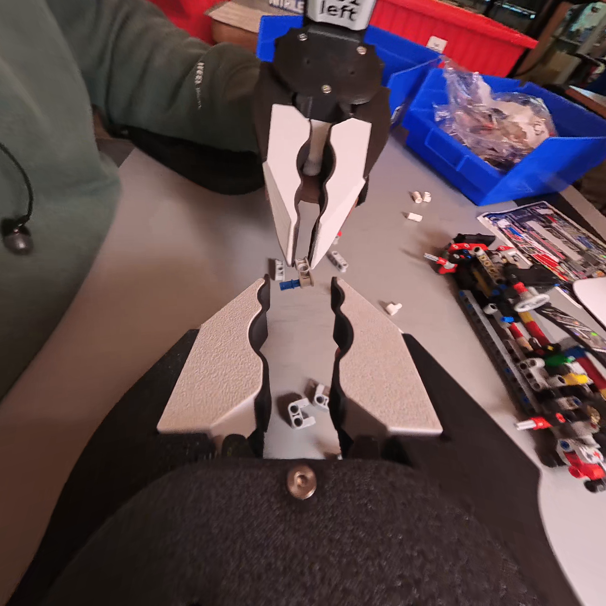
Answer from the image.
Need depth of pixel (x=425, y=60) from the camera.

Approx. 466 millimetres.

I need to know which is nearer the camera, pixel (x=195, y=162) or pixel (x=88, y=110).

Pixel (x=88, y=110).

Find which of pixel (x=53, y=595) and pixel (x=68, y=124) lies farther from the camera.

Pixel (x=68, y=124).

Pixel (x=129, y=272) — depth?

Approx. 204 millimetres.

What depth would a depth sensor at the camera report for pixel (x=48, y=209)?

Approx. 172 millimetres.

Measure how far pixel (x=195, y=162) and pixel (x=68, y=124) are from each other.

Approx. 108 millimetres.

